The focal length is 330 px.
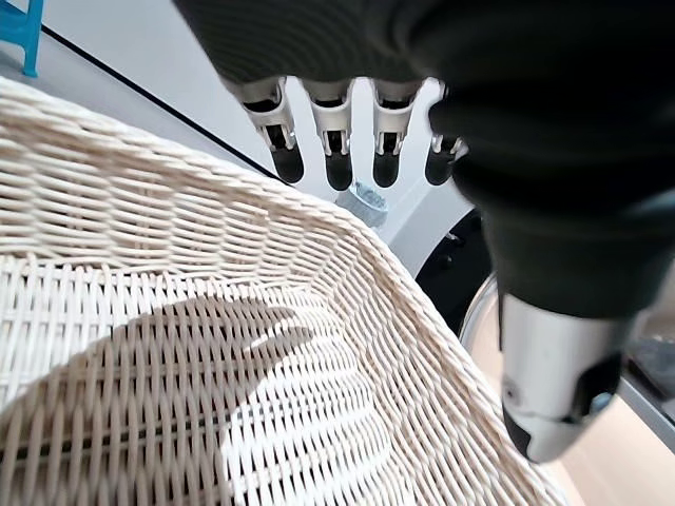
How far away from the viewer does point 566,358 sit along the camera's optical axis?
2.47 inches

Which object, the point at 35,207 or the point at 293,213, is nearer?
the point at 35,207

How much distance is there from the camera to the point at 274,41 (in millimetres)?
66

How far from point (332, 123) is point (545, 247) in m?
0.114

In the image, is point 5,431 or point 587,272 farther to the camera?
point 5,431

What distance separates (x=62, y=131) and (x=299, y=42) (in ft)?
0.362

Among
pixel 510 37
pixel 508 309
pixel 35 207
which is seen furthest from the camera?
pixel 35 207

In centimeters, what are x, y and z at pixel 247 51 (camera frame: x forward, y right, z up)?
(6.9, -2.0, 4.6)

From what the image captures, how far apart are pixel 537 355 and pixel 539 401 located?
0.041ft

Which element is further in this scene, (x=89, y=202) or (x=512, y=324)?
(x=89, y=202)

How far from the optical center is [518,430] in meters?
0.080

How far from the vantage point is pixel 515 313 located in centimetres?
6.6

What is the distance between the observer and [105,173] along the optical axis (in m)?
0.138

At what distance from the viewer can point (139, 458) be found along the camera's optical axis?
0.111 m

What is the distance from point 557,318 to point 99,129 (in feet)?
0.537

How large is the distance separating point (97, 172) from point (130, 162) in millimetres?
13

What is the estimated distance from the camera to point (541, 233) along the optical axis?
0.173ft

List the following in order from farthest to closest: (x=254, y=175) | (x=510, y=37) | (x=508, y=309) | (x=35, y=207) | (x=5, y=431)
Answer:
(x=254, y=175), (x=35, y=207), (x=5, y=431), (x=508, y=309), (x=510, y=37)

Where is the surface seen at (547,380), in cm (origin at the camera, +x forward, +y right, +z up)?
(6.7, 4.1, -2.2)

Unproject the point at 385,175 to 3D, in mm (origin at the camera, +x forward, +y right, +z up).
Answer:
(178, 22, 52)

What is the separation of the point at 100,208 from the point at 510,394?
169 mm

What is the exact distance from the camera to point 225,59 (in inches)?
2.88

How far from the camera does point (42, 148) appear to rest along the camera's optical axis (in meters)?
0.122
